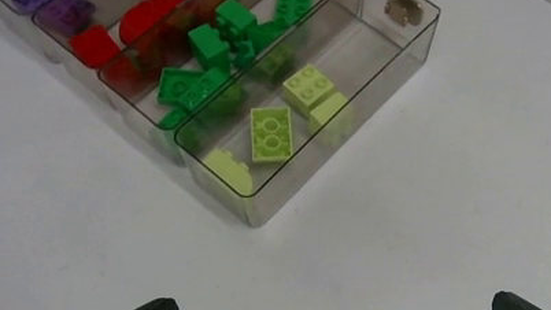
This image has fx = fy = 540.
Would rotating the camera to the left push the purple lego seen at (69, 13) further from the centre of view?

no

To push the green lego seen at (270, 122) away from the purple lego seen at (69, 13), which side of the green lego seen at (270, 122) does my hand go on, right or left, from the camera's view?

left

